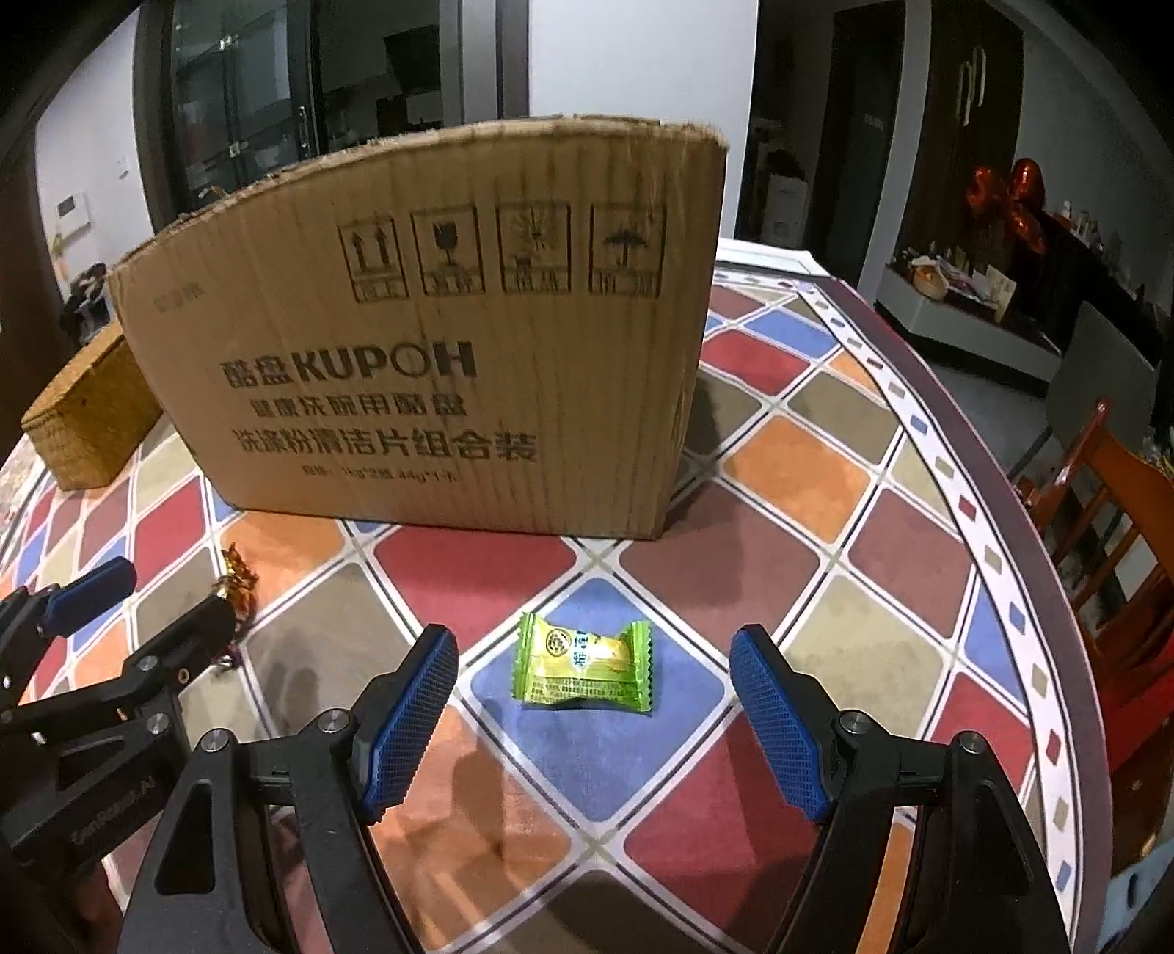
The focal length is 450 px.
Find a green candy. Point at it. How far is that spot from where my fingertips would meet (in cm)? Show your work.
Where the fingertips would meet: at (597, 630), depth ≈ 12.9 cm
Green candy: at (585, 665), depth ≈ 14.0 cm
Forward = object depth − fingertip depth = 14.0 − 12.9 = 1.1 cm
Right of the fingertips ≈ -0.4 cm
Down from the fingertips ≈ 1.5 cm
Total distance = √(forward² + right² + down²) = √(1.1² + (-0.4)² + 1.5²) = 1.9 cm
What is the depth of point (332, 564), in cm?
17.5
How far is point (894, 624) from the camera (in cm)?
15.9
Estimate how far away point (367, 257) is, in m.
0.092
